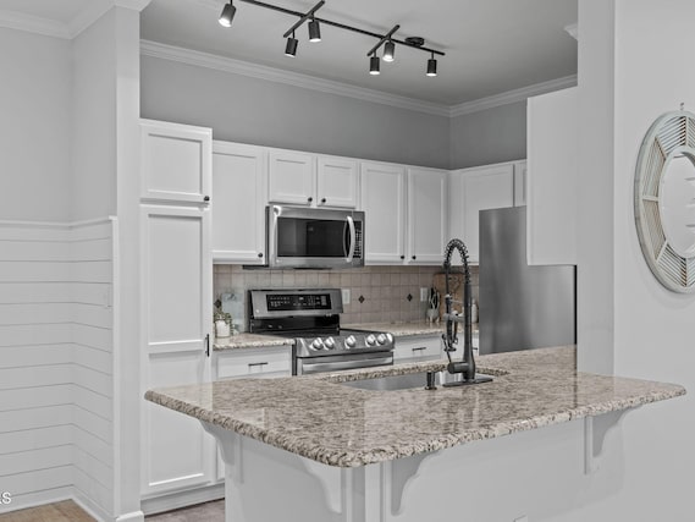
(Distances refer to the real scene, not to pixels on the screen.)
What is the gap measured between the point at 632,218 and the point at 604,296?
33cm

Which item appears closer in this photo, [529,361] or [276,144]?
[529,361]

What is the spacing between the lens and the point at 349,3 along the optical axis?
146 inches

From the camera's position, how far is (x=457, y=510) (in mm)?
1927

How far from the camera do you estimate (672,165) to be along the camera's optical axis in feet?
9.26

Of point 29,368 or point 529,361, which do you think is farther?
point 29,368

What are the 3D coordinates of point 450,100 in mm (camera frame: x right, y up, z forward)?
(874, 1363, 5827)

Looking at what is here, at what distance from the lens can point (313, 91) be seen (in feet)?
17.1

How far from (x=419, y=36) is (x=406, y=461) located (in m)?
3.15

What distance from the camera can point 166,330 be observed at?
3.87 meters

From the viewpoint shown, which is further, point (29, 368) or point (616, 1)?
point (29, 368)

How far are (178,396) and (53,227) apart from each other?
2.34m

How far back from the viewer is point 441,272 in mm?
5949

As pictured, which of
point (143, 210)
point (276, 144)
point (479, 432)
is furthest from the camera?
point (276, 144)

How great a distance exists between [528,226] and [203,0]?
7.07 ft

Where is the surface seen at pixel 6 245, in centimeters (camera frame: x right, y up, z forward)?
(-191, 9, 388)

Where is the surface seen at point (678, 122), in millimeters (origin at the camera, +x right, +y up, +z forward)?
(1388, 579, 2849)

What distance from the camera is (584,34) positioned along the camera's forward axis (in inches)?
106

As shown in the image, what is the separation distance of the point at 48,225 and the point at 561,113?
2.90 meters

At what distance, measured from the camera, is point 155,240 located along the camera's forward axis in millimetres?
3843

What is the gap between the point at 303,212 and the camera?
185 inches

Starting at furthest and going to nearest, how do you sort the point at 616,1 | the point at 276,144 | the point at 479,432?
the point at 276,144 > the point at 616,1 > the point at 479,432

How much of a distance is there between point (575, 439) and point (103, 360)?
2.50 meters
